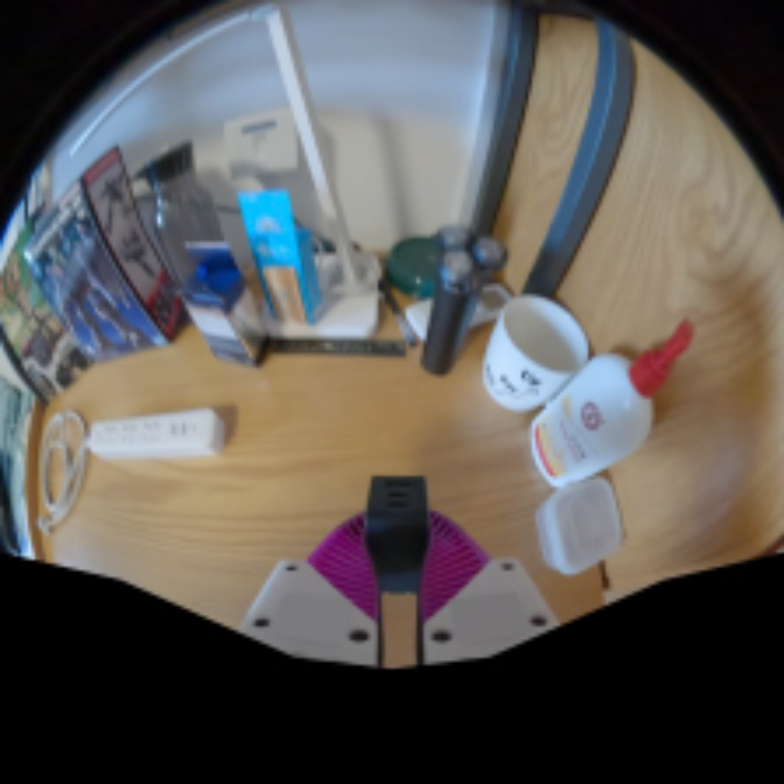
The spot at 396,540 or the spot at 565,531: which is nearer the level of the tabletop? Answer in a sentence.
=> The spot at 565,531 is lower.
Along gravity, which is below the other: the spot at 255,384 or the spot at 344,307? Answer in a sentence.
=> It's the spot at 255,384.
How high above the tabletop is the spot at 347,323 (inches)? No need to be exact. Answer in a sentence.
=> Its height is 1 inch.
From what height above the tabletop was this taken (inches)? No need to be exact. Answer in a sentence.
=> It's 11 inches up.
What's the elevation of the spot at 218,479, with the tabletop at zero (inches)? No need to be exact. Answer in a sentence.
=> Its height is 0 inches.
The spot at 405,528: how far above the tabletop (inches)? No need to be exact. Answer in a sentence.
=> It's 6 inches up.
